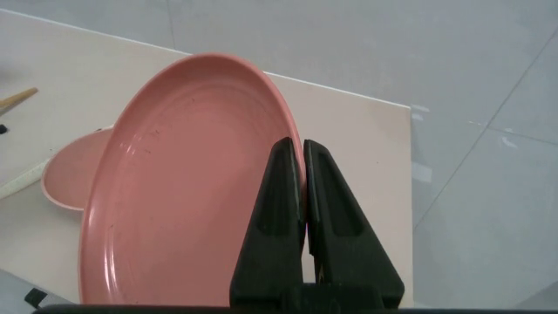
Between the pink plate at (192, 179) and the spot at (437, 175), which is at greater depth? the spot at (437, 175)
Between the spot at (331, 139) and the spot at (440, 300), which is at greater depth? the spot at (440, 300)
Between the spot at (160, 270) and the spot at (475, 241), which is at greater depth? the spot at (475, 241)
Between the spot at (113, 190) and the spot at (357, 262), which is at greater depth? the spot at (113, 190)
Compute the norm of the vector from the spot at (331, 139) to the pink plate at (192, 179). 0.427 meters
